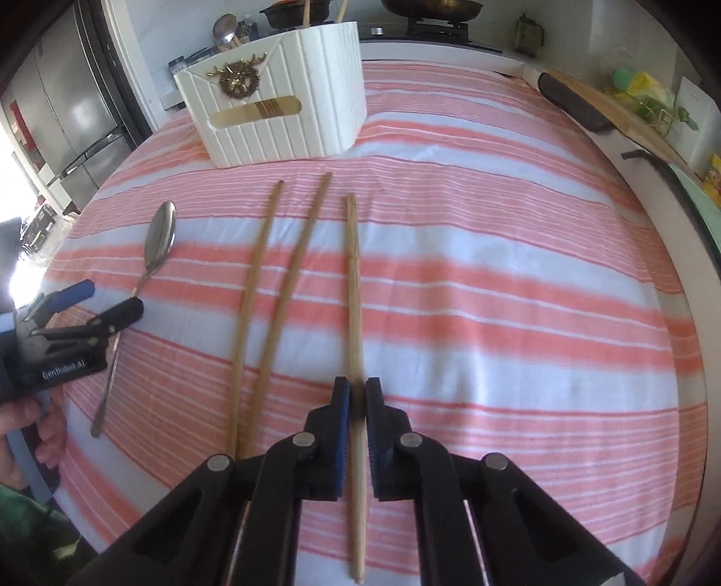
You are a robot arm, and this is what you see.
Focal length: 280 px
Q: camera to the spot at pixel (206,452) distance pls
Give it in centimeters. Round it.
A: 11 cm.
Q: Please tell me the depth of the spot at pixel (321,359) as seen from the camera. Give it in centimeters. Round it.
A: 13 cm.
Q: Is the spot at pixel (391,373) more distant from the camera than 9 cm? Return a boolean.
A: True
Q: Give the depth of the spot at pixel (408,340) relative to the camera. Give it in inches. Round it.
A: 5 in.
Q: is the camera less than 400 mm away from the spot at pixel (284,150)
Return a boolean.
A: True
